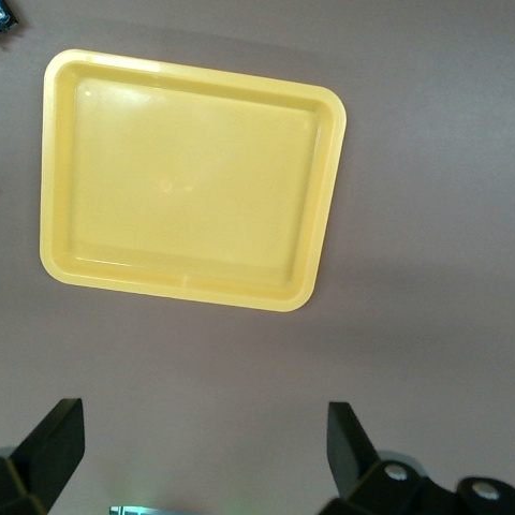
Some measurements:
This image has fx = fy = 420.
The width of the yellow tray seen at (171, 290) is 338 mm.
